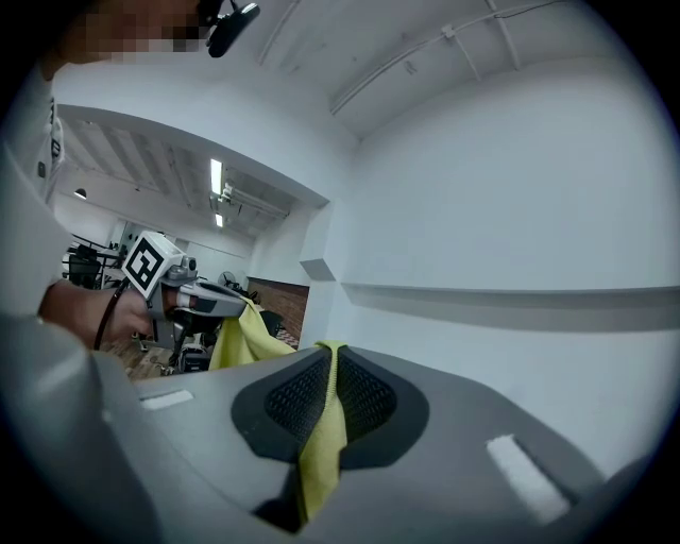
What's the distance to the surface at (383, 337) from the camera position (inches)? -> Its depth is about 38.2 inches.
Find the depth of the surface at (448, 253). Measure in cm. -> 64.1 centimetres or so.
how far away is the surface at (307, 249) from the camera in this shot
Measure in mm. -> Looks like 1373 millimetres.
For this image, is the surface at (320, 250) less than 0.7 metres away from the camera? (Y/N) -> N
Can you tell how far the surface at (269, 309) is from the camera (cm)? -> Its depth is about 295.1 centimetres.
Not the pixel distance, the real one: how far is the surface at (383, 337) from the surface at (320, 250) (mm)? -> Just about 754 millimetres.
